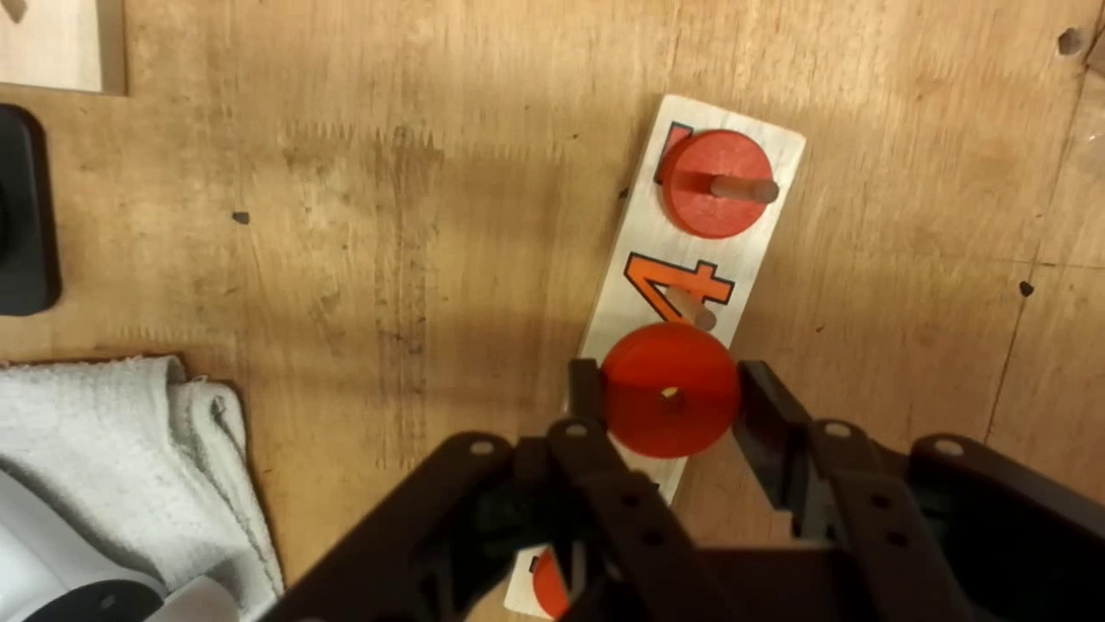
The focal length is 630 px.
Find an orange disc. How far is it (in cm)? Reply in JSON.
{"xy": [669, 368], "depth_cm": 16.5}
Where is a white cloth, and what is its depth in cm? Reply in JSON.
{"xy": [121, 434], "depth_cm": 23.5}
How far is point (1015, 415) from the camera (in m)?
0.262
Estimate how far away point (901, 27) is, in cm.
22.4
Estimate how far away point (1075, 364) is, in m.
0.257
